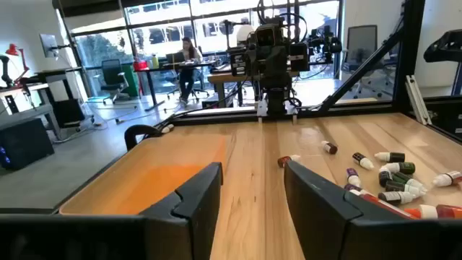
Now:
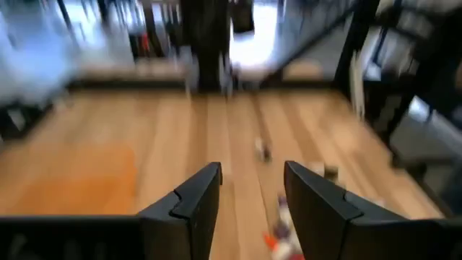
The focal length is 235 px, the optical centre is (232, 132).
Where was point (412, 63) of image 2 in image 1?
out of view
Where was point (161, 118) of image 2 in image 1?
[240, 135]
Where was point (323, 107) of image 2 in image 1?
[386, 121]
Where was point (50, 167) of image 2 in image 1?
[164, 161]
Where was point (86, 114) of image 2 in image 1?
[185, 135]
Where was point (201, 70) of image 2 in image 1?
[270, 101]
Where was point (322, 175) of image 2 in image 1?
[388, 157]
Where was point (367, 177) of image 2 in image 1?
[440, 161]
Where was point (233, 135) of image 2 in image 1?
[301, 141]
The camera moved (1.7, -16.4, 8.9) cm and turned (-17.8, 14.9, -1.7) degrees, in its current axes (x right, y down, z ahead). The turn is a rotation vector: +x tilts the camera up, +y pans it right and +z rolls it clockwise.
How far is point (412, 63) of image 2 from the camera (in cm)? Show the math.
Match in image 1: out of view, so can't triangulate
Estimated depth ≈ 66.6 cm
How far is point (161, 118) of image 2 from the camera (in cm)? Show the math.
Match in image 1: (240, 135)
Lens distortion: small
Without the rotation = (240, 135) rotated by (17.8, -14.9, 1.7) degrees = (177, 58)
Disparity in y = 58 − 118 = -60 px
Pixels from centre = 58 − 132 = -74 px
Depth = (focal length × move down − pixels from centre × move ahead) ÷ disparity = (235 × (-16.4) − (-74) × 8.9) ÷ (-60) = (-3854 − (-658.6)) ÷ (-60) = -3195.4 ÷ (-60) = 53.3 cm
